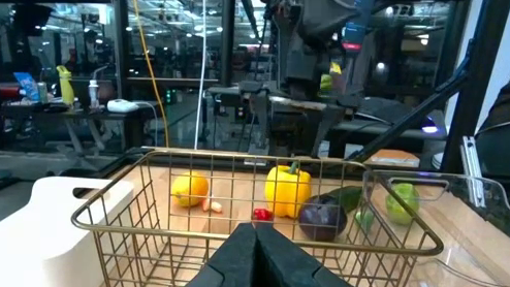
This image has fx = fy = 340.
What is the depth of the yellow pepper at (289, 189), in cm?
51.4
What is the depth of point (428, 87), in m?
3.337
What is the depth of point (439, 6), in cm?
311.2
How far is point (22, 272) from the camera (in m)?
0.285
